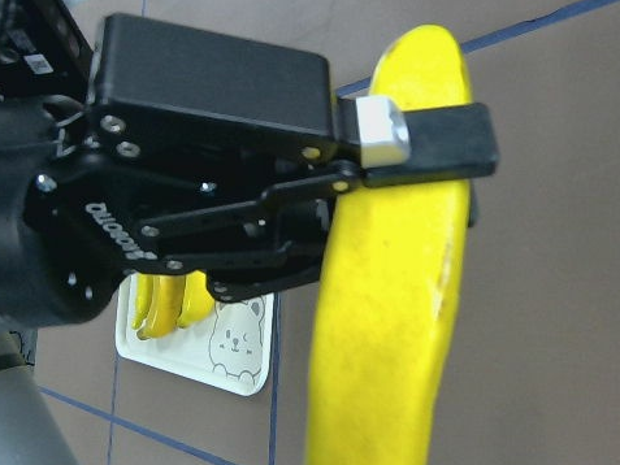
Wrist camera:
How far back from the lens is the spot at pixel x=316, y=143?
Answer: around 15.5 cm
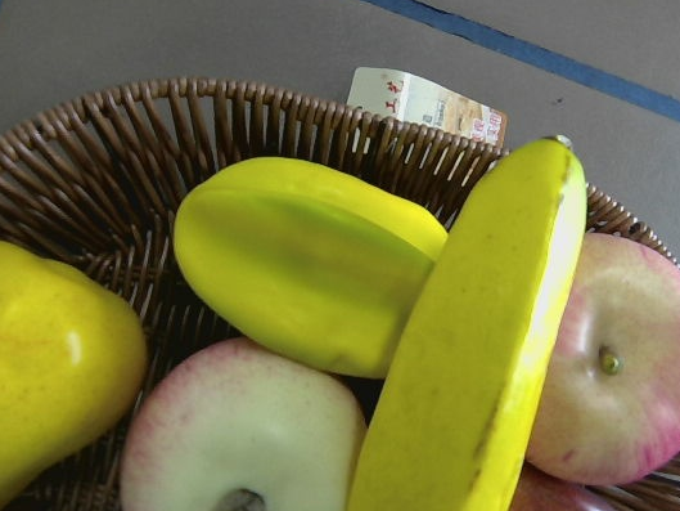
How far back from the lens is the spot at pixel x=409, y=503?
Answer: around 14.8 cm
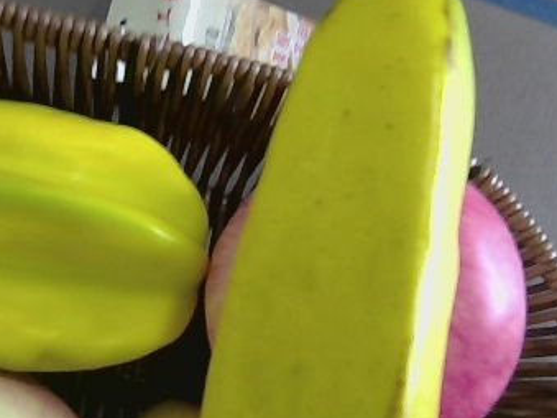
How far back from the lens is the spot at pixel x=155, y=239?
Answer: around 17.1 cm
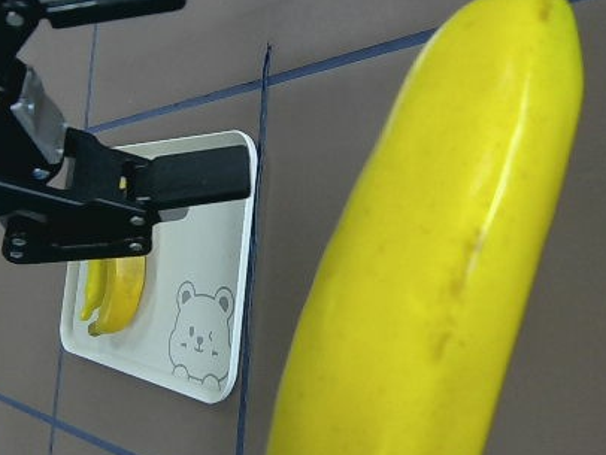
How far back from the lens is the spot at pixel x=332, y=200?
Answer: around 59.2 cm
